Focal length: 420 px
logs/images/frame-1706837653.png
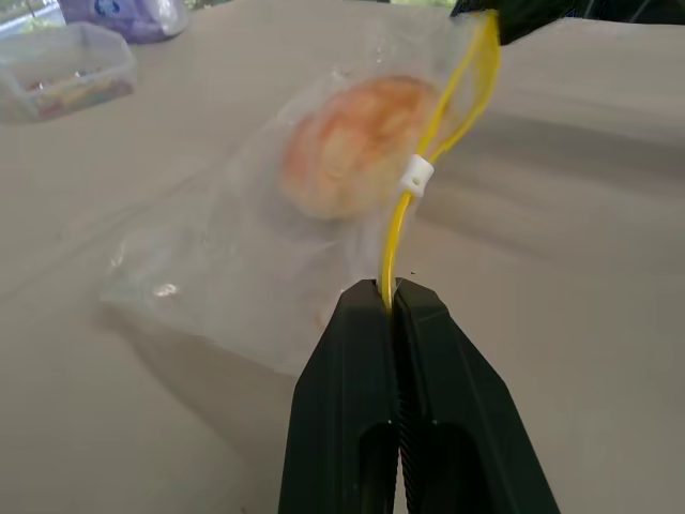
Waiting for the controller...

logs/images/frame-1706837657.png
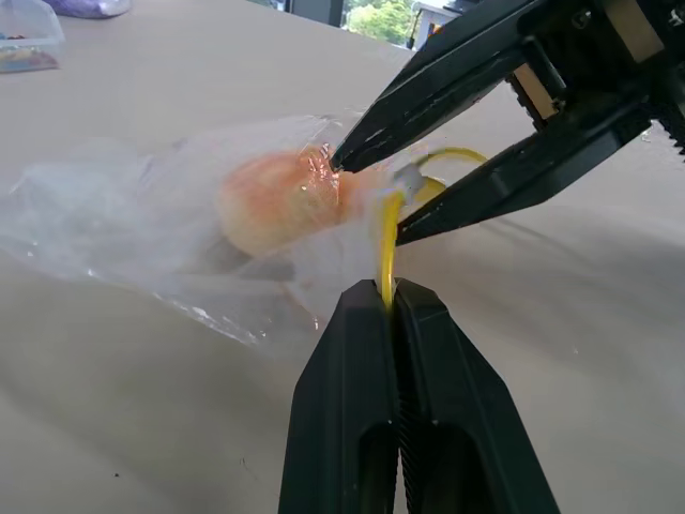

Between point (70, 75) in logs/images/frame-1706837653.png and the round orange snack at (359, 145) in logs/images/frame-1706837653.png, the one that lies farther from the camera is point (70, 75) in logs/images/frame-1706837653.png.
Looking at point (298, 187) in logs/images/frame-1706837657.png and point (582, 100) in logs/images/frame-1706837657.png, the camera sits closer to point (582, 100) in logs/images/frame-1706837657.png.
